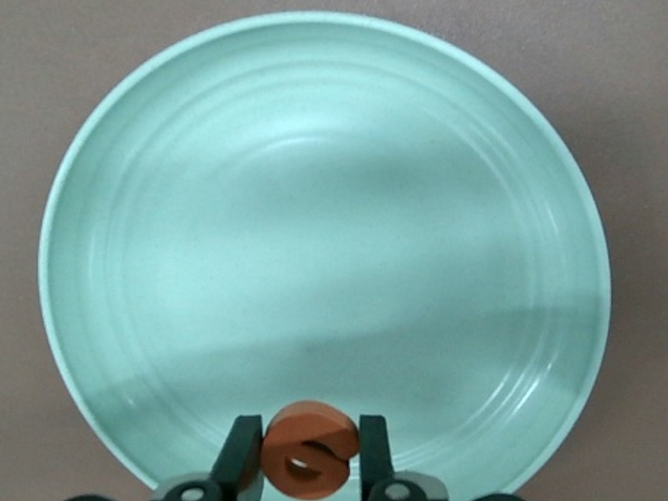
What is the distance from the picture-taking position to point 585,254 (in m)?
0.182

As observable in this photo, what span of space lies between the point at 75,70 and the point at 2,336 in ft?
0.383

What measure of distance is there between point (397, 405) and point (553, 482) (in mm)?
75

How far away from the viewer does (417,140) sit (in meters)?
0.193

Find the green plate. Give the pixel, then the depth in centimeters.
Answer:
(312, 230), 20.8 centimeters

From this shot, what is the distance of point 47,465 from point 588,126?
0.265m

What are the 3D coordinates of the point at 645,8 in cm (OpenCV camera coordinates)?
(10.3, -8.0, 18.1)

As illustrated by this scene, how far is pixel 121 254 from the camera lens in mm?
213

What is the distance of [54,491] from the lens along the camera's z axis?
260mm

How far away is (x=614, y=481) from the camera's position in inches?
9.07

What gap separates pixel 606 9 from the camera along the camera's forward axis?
0.597 feet

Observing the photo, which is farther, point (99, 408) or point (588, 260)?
point (99, 408)

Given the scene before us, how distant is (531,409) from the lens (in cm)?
20.6

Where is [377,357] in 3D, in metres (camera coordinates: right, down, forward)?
(0.017, 0.041, 0.219)

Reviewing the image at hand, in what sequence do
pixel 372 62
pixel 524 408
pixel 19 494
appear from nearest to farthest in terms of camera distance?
pixel 372 62, pixel 524 408, pixel 19 494

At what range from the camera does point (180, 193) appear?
0.684ft

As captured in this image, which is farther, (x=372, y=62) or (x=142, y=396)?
(x=142, y=396)

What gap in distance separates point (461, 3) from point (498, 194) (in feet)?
0.215
